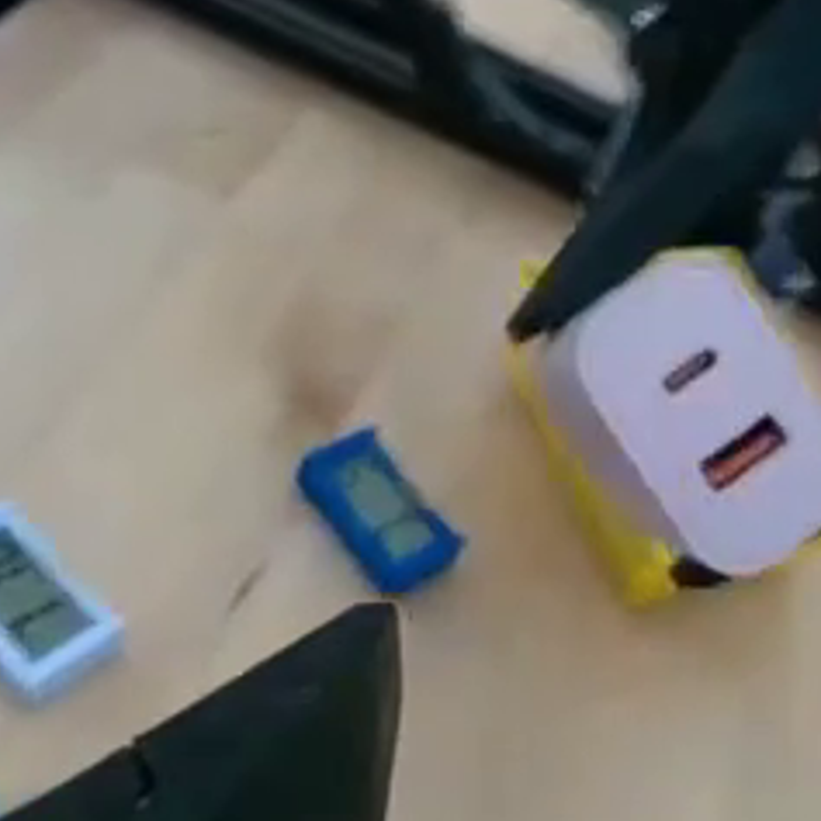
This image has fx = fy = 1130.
### Tell me how wide the white charger block near (701,431) is. Give it in centimetres. Just the number.
3.4

### Tell me the distance between the camera and the white charger block near (701,431). Give it in centimetres. Just the number.
16.1

